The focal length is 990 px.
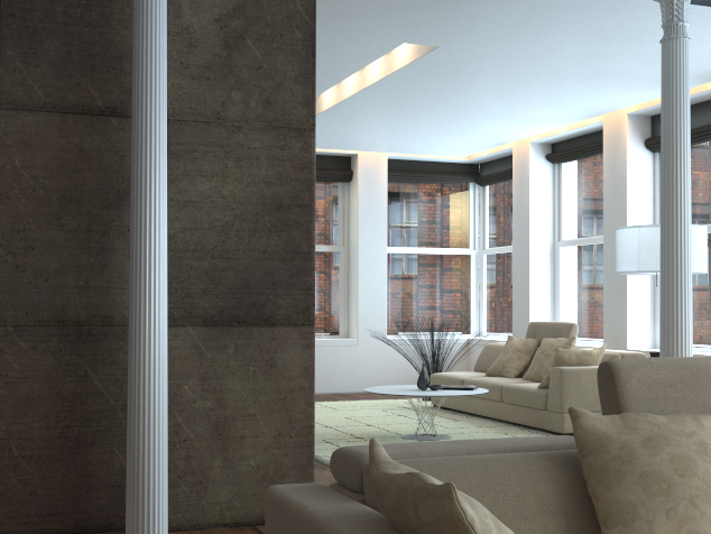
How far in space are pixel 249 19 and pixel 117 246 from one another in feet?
4.34

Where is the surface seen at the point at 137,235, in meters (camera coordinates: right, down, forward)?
(-0.99, -0.14, 4.50)

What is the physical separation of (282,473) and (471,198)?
889 centimetres

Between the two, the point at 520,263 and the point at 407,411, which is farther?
the point at 520,263

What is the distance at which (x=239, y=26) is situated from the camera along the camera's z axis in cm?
500

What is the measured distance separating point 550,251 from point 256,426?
733 cm

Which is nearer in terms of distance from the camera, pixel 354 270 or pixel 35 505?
pixel 35 505

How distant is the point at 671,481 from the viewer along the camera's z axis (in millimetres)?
2661

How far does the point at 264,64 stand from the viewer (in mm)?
5041

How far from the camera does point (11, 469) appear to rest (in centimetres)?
454

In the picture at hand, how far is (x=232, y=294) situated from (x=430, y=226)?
8.46 m

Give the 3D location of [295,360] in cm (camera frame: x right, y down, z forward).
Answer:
(-31, 48, 504)

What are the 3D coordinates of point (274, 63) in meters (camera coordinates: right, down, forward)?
(-0.41, -1.03, 5.06)

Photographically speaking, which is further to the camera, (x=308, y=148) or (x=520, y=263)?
(x=520, y=263)

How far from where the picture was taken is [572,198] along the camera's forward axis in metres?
11.4

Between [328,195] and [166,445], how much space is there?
8402mm

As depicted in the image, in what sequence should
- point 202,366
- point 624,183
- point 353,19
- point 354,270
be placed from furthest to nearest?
point 354,270, point 624,183, point 353,19, point 202,366

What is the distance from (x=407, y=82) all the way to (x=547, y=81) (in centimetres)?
118

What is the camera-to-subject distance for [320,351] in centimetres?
1224

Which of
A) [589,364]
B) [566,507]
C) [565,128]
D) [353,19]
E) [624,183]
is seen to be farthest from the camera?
[565,128]

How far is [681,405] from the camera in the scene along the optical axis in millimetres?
3009

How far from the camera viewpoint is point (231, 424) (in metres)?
4.92

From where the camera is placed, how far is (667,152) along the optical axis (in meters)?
5.60
